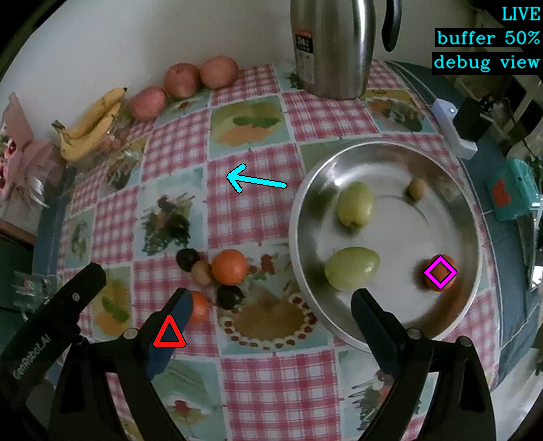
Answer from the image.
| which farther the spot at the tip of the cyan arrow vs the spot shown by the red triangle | the spot at the tip of the cyan arrow |
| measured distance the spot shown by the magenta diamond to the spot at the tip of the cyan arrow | 27.0 cm |
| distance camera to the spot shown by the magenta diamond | 15.5 cm |
